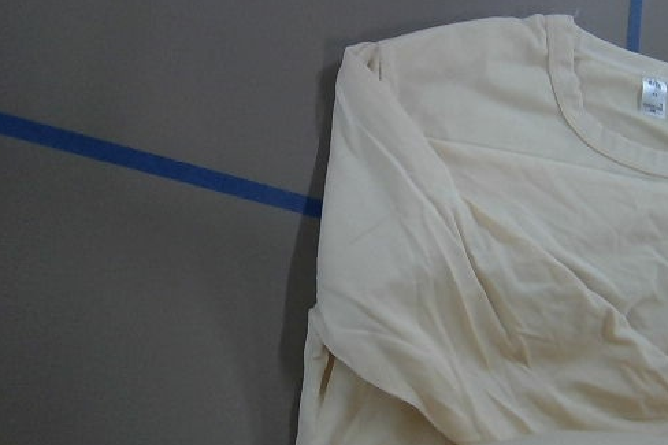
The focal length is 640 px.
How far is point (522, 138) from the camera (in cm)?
38.6
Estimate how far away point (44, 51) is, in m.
0.31
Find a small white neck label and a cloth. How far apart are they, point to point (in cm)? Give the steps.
Small white neck label: pixel (652, 88), depth ~ 42.5 cm
Cloth: pixel (555, 256), depth ~ 37.8 cm
Offset in the image plane ~ 13.4 cm
Depth offset = 42.5 - 37.8 = 4.7 cm
Total distance = sqrt(offset in the image plane**2 + depth offset**2) = sqrt(13.4**2 + 4.7**2) = 14.2 cm
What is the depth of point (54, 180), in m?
0.30
